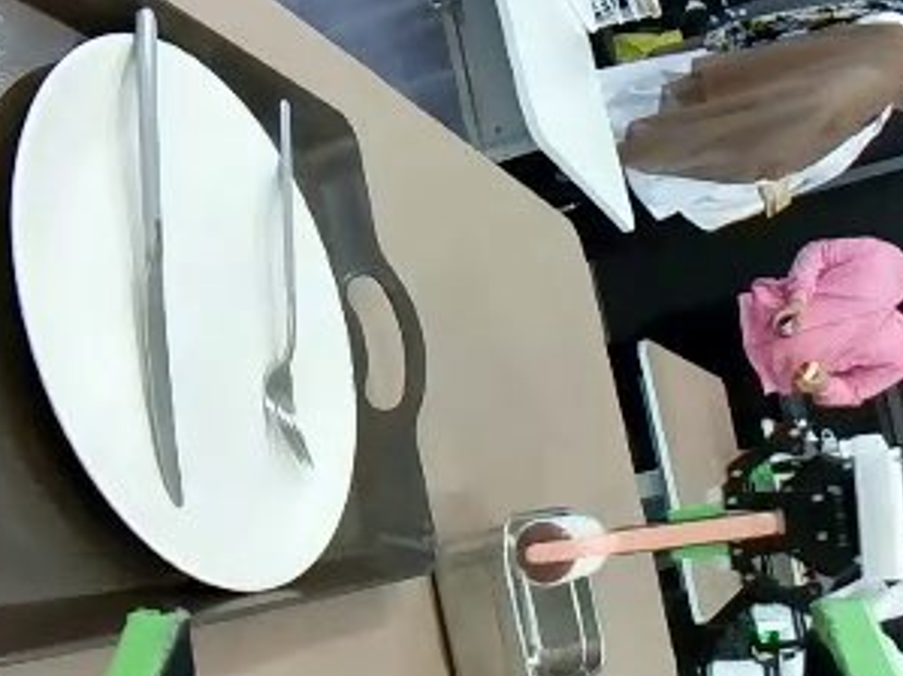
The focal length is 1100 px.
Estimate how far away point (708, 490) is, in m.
2.53
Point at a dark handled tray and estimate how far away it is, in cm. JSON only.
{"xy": [22, 565], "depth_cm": 35.6}
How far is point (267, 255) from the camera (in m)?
0.56
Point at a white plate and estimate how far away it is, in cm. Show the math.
Pixel: (258, 514)
Edges: (93, 44), (274, 588)
Span in pixels = sqrt((274 - 93)^2 + (588 - 44)^2) = 573 px
Actual span: about 24.8 cm
Distance from the camera = focal length * actual span / span in pixels = 1100 * 24.8 / 573 = 47.6 cm
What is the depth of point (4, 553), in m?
0.35
